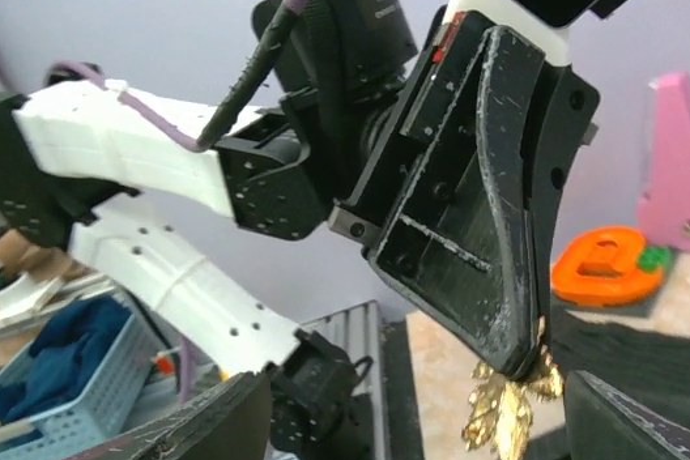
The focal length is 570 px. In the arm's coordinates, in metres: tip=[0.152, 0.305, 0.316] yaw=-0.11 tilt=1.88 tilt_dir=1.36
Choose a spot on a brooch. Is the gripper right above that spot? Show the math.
Brooch: pixel (510, 403)
Where the gripper would land: below the picture
Gap right in the picture ≈ 0.022 m
Gap up in the picture ≈ 0.008 m
Picture right, in the arm's axes = (cos(yaw), sin(yaw)) = (cos(-0.11), sin(-0.11)) = (0.994, -0.110)
Picture up, in the arm's axes = (-sin(yaw), cos(yaw)) = (0.110, 0.994)
Move = gap right × picture right + gap up × picture up = 0.022 × (0.994, -0.110) + 0.008 × (0.110, 0.994) = (0.023, 0.006) m
Goal = tip + move = (0.152, 0.305) + (0.023, 0.006) = (0.175, 0.311) m
Distance to move = √(0.023² + 0.006²) = 0.024 m
Lined up (within 0.02 m)? 0.024 ≥ 0.02, so no
